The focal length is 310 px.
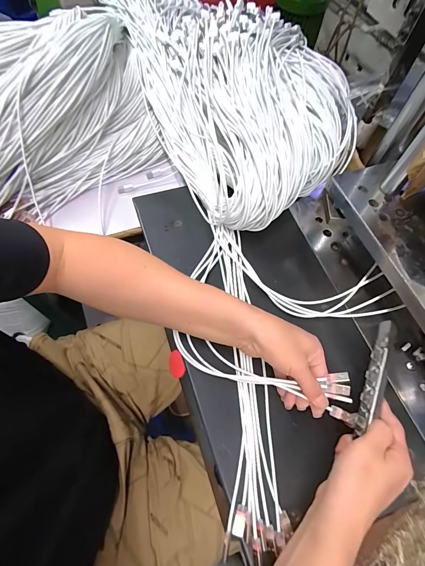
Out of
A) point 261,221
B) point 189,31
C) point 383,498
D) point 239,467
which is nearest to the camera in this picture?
point 383,498

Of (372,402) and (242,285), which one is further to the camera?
(242,285)

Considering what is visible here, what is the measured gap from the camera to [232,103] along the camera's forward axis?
470 mm

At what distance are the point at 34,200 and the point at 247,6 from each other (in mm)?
499

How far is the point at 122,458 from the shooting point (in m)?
0.478

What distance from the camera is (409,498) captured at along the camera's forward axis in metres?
0.360

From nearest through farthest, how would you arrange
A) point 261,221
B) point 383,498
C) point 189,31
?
point 383,498, point 261,221, point 189,31

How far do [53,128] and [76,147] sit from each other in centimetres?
4.8

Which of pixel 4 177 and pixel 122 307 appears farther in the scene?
pixel 4 177

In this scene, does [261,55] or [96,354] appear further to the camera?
[96,354]

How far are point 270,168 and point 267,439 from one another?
0.356m

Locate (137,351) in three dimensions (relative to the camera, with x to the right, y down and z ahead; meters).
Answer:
(-0.137, 0.124, 0.559)

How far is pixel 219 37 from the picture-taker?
0.503 m

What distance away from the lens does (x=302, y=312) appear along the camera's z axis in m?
0.458

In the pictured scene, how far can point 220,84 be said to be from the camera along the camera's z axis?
19.95 inches

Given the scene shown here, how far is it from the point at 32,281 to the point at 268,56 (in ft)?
1.544

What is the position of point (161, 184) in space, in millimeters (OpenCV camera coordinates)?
(-100, -194, 603)

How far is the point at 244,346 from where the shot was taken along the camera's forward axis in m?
0.365

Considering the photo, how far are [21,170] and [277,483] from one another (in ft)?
1.921

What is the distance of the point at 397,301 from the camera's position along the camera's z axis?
43.2 cm

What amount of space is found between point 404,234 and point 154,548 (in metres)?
0.556

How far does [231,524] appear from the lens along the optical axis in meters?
0.337

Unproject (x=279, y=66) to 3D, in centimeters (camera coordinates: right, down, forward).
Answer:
(10.7, -34.3, 48.8)
